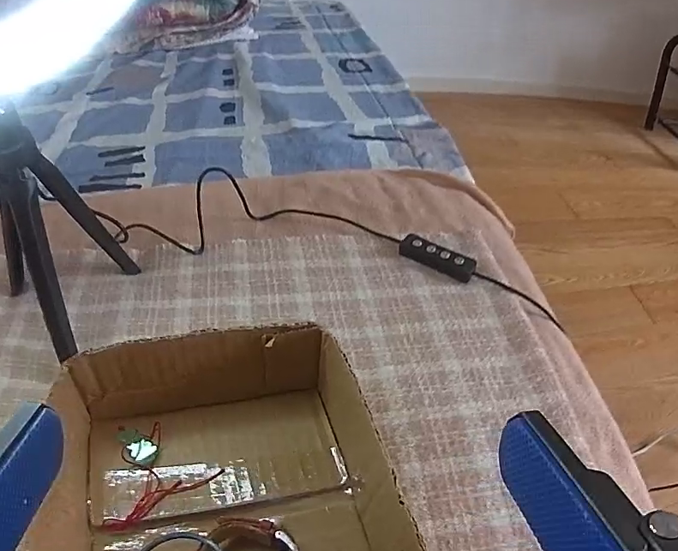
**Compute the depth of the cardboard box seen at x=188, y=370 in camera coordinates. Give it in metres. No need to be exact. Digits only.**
0.31

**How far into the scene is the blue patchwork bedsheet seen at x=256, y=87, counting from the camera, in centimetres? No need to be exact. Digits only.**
81

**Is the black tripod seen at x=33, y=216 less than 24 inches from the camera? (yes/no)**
Yes.

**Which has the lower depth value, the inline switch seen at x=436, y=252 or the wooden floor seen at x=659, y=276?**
inline switch

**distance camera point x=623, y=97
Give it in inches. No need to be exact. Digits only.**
69

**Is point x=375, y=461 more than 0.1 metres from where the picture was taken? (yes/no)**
Yes.

